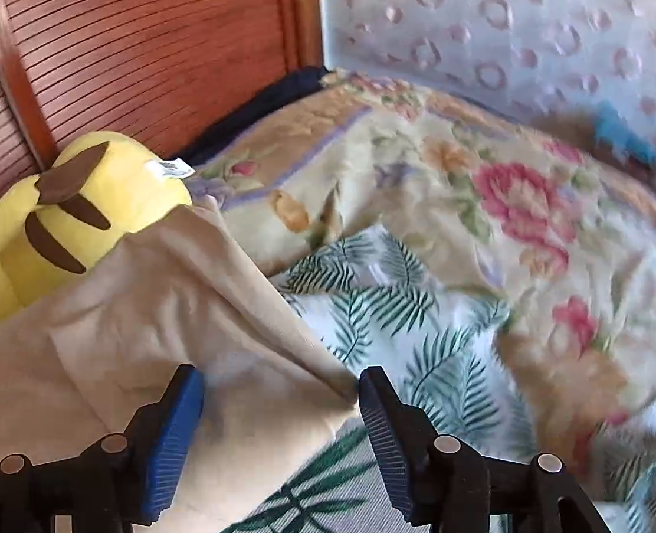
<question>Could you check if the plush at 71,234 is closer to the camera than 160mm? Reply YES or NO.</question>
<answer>NO.</answer>
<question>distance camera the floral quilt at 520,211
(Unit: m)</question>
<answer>Looks like 0.623m.</answer>
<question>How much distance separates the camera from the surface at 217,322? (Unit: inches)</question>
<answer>About 4.9in.</answer>
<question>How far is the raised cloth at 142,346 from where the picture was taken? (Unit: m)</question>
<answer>It's about 0.119m away.</answer>
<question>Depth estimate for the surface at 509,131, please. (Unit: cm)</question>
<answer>I'd estimate 81.7cm.</answer>
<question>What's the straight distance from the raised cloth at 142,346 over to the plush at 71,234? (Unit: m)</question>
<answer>Around 0.277m.</answer>
